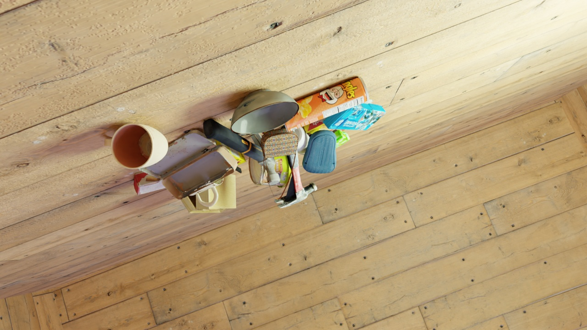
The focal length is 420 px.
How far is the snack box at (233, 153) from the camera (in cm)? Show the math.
Opposite edges: (214, 139), (240, 164)
Real span across the line of sight: about 9.6 cm
Span in the image = sqrt((240 - 214)^2 + (164 - 139)^2) = 36 px
Distance from the camera = focal length * real span / span in the image = 420 * 9.6 / 36 = 112.0 cm
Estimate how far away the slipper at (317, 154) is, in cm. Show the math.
Opposite edges: (319, 130), (319, 173)
Real span across the line of sight: about 12.9 cm
Span in the image = 173 - 130 = 43 px
Distance from the camera = focal length * real span / span in the image = 420 * 12.9 / 43 = 126.0 cm
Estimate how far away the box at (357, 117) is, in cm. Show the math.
Opposite edges: (327, 128), (382, 107)
Real span across the line of sight: about 16.3 cm
Span in the image = sqrt((382 - 327)^2 + (128 - 107)^2) = 59 px
Distance from the camera = focal length * real span / span in the image = 420 * 16.3 / 59 = 116.0 cm
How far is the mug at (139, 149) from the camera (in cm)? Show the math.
Opposite edges: (110, 146), (168, 146)
Real span across the line of sight: about 11.3 cm
Span in the image = 168 - 110 = 58 px
Distance from the camera = focal length * real span / span in the image = 420 * 11.3 / 58 = 81.8 cm
